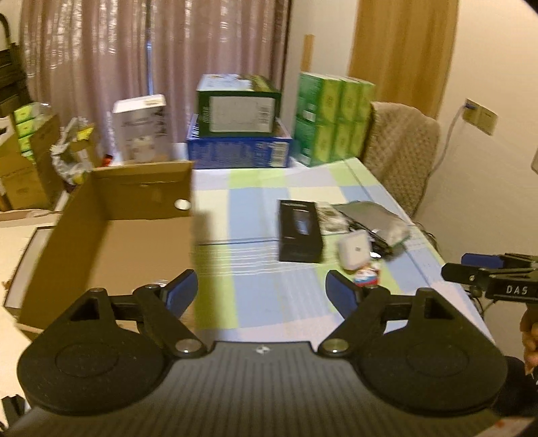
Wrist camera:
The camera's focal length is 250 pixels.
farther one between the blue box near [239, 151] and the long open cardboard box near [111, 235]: the blue box
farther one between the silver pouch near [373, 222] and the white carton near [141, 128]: the white carton
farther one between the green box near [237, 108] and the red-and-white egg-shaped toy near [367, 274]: the green box
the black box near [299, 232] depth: 0.442 metres
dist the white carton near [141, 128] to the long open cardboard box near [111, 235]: 0.288 metres
